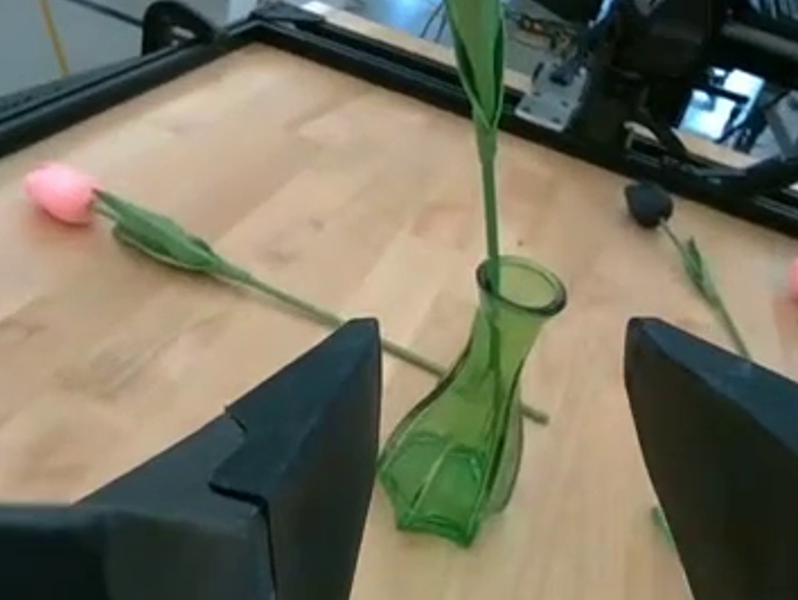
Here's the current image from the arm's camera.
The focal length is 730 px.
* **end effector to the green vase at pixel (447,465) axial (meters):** 0.172
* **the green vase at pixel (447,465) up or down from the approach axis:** down
